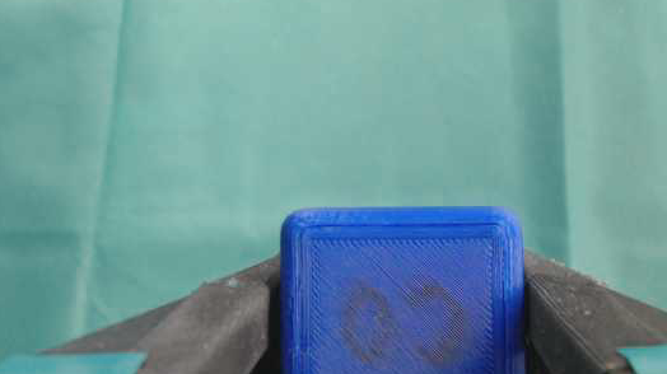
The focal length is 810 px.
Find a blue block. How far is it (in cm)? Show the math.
Pixel: (404, 298)
Edges: (282, 325), (520, 323)
Size in pixels = sqrt((520 - 282)^2 + (325 - 323)^2) = 238 px
Real size: about 4.1 cm
Distance from the camera = focal length * real size / size in pixels = 810 * 4.1 / 238 = 14.0 cm
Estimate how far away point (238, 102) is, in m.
0.447
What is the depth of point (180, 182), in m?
0.435
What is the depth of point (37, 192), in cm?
43.1
